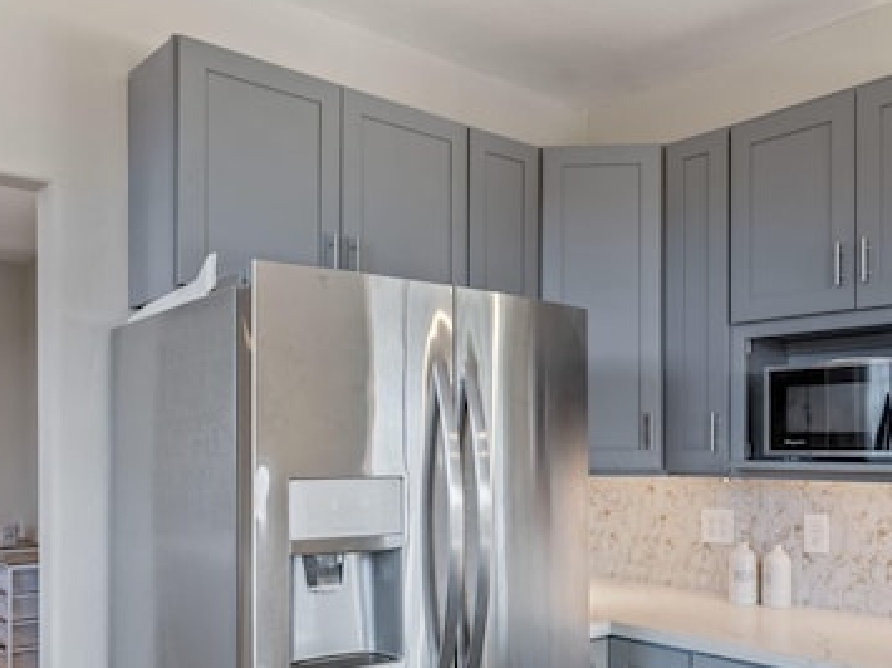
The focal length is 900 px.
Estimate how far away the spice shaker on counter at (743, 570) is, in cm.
291.6
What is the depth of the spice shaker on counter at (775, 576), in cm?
285.9
